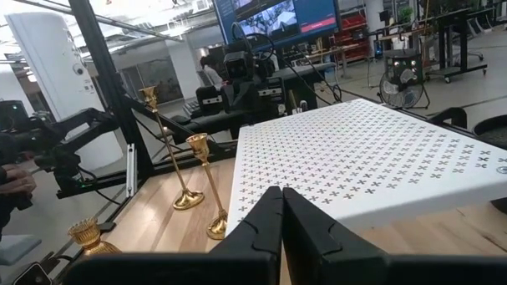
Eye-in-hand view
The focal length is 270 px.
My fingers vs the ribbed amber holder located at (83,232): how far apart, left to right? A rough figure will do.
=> left by 24 cm
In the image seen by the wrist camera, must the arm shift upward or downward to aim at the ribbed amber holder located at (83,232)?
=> down
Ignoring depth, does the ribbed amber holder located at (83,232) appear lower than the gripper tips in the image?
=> yes
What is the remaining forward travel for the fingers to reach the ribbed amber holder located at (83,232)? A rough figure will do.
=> approx. 20 cm
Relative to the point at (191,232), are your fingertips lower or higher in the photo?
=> higher
